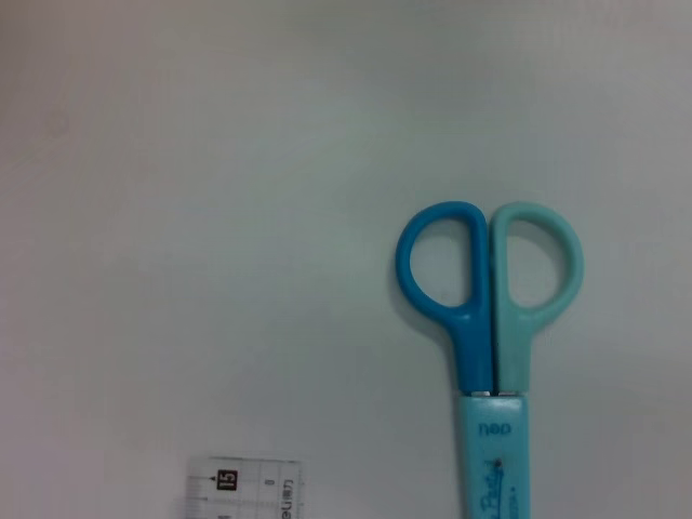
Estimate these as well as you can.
### Please report the distance between the lens and the teal sheath seen at (497,453). Use inches.
7.0

### From the camera, how far is the spot at (533,407)? Use inches.
7.3

### How far does the spot at (82,23) lie from the point of view of this shot? Use inches.
7.9

### What's the range from the camera to the spot at (425,503)? Use inches.
7.2

### depth of the spot at (62,35)
Use inches.
7.9

### Estimate depth: the spot at (662,98). Use inches.
7.9

